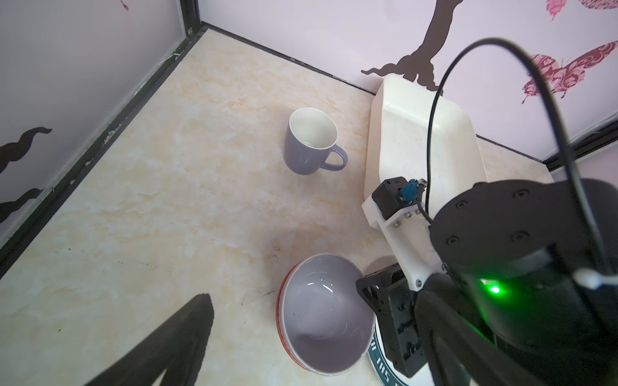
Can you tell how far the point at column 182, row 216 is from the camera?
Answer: ~324 mm
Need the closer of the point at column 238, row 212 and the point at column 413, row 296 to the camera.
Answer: the point at column 413, row 296
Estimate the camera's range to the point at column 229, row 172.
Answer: ~379 mm
